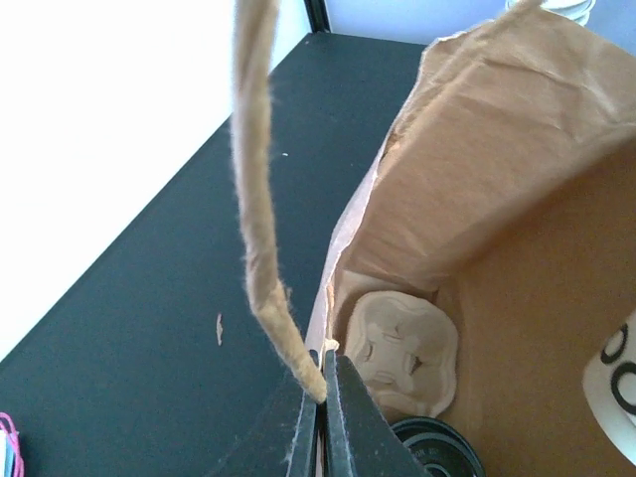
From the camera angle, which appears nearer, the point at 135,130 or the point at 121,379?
the point at 121,379

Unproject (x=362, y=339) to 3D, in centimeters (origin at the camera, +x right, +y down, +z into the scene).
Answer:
(3.7, 8.4, 33.4)

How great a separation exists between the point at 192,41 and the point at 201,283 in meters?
0.38

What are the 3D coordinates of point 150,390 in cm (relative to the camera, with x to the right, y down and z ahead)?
(-19.5, 17.2, 44.5)

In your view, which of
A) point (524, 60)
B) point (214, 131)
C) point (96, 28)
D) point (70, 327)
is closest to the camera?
point (524, 60)

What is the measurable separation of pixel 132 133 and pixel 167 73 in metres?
0.11

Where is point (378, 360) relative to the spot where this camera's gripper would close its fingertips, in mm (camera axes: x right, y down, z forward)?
(49, 67, 231)

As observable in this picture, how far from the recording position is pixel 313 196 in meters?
0.55

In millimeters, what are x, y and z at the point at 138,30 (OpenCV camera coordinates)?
(-248, -289, 528)

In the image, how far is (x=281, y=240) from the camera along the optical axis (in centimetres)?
51.7

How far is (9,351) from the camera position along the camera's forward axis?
535 mm

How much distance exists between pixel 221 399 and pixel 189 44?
0.52 meters

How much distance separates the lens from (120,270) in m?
0.56

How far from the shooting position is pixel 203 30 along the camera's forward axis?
2.000ft

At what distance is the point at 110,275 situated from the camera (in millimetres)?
555

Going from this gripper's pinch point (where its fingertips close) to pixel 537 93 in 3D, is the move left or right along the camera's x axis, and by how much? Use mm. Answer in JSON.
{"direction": "right", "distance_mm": 97}

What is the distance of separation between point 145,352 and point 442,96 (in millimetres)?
447

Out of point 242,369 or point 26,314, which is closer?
point 242,369

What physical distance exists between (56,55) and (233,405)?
45.9 centimetres

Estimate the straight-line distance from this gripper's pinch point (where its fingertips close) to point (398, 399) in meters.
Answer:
0.24

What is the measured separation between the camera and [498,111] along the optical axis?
7.30 inches

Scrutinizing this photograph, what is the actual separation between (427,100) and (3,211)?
20.68 inches

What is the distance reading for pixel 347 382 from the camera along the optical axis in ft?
0.24

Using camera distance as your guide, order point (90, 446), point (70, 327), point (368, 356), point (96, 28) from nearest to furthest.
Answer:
1. point (368, 356)
2. point (90, 446)
3. point (96, 28)
4. point (70, 327)

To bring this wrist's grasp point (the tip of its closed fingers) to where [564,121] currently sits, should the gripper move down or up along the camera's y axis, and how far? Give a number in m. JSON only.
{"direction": "up", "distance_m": 0.089}

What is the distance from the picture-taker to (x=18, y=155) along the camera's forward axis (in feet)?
1.52
